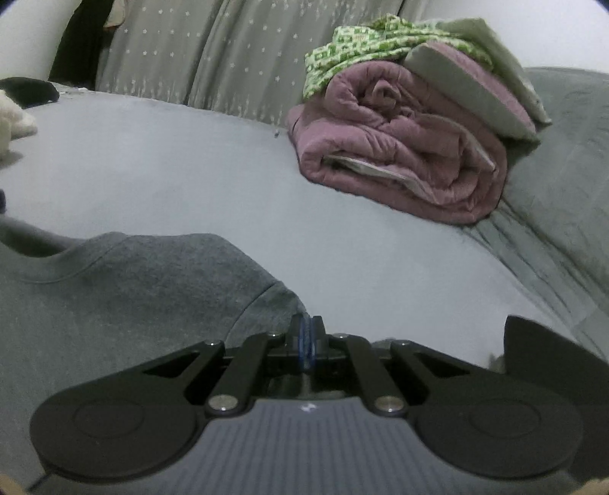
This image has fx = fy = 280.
Measured in 3D, the distance from the whole rolled quilt near (400,152) to the gray pillow near (468,88) is 0.22 m.
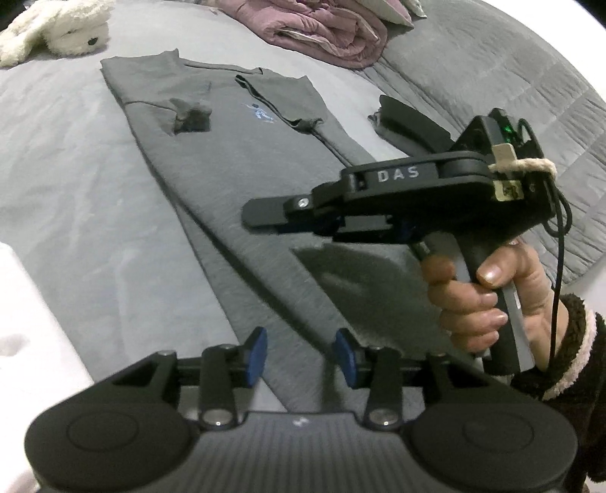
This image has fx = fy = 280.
Measured in 3D, the distance from the bed near (76,189) to the surface at (346,98) is 0.61 m.
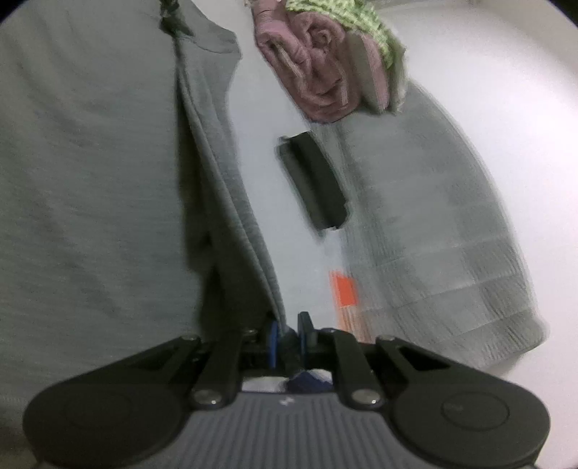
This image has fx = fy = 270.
Measured in 3D, the distance from the surface at (474,336) to the grey shirt near (90,180) is 0.88 m.
